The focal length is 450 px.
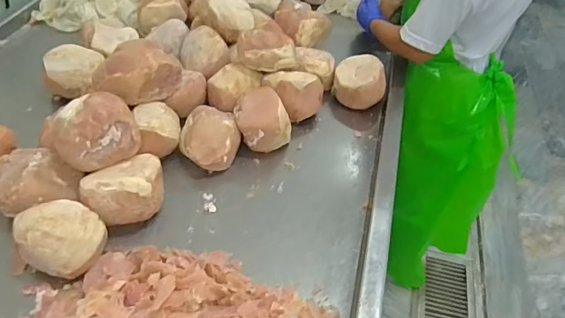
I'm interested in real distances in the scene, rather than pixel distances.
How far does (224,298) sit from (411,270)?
1.050 metres

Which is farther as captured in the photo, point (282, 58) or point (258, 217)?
point (282, 58)

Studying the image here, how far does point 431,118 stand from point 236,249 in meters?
0.681

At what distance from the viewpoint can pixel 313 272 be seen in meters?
0.753

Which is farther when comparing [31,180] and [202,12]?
[202,12]

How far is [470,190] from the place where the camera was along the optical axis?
133.4cm

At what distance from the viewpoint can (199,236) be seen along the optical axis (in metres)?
0.792

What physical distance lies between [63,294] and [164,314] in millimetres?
188

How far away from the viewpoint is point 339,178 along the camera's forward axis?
2.938 feet

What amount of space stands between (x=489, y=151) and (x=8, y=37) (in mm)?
1313

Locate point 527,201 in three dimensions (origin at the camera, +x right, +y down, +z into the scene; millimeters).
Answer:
(1106, 191, 2024)

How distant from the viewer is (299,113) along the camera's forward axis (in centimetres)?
99.3

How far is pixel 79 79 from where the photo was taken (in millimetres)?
981

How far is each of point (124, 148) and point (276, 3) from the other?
0.740 metres

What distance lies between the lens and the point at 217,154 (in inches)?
34.35

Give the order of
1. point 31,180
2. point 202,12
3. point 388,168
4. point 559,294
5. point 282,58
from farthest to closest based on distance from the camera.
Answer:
point 559,294 → point 202,12 → point 282,58 → point 388,168 → point 31,180

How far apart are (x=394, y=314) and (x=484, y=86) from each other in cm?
84.3

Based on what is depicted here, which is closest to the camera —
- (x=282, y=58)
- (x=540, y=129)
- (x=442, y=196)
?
(x=282, y=58)

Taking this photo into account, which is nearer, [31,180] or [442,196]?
[31,180]

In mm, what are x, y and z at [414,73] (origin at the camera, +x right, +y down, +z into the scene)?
(335, -218, 1140)

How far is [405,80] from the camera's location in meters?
1.159

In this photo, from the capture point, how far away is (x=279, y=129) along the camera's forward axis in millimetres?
904

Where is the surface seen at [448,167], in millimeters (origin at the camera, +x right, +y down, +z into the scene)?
(472, 23, 1277)
